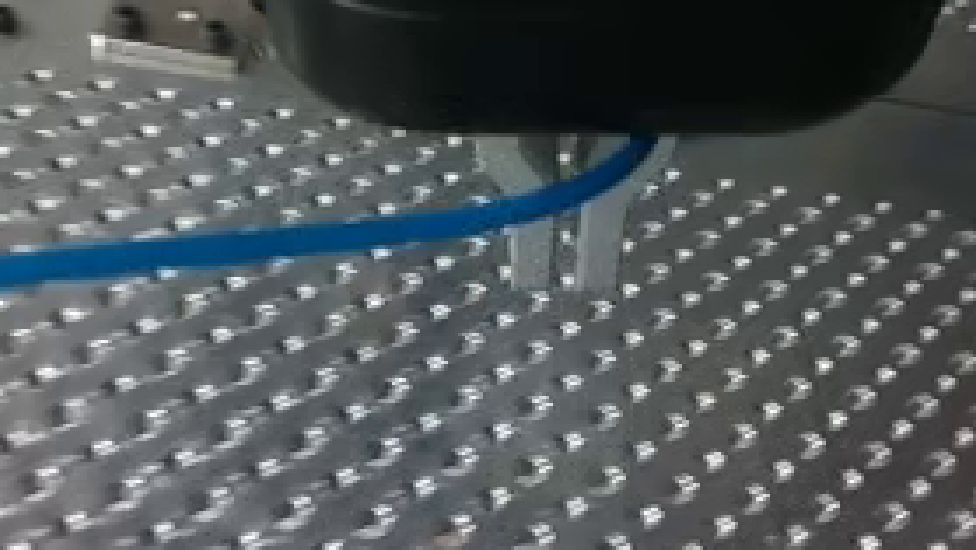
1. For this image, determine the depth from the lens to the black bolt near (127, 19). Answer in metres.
About 0.376 metres.
